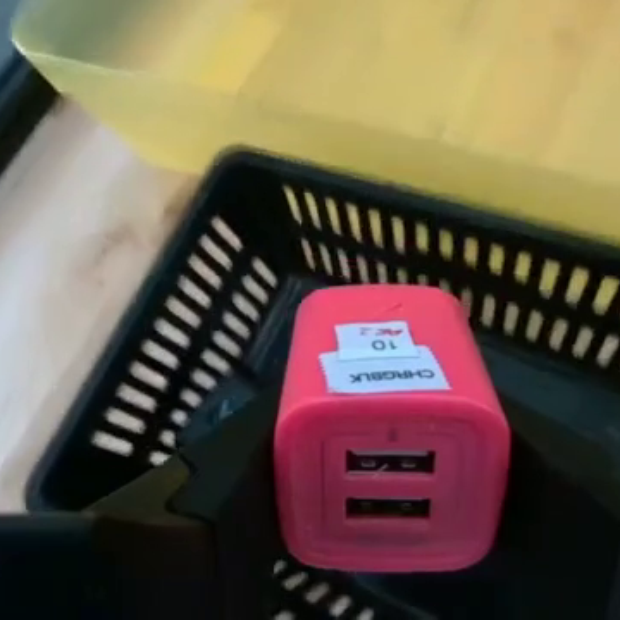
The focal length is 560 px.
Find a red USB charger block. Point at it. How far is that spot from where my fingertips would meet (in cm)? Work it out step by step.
Where the fingertips would meet: at (384, 413), depth ≈ 11.0 cm
Red USB charger block: at (391, 427), depth ≈ 7.7 cm
Ahead = object depth − fingertip depth = 7.7 − 11.0 = -3.3 cm
Right of the fingertips ≈ -0.2 cm
Down from the fingertips ≈ -0.4 cm
Total distance = √(ahead² + right² + down²) = √((-3.3)² + (-0.2)² + (-0.4)²) = 3.3 cm
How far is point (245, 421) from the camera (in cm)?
8.8
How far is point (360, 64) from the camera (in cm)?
23.7
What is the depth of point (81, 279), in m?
0.228
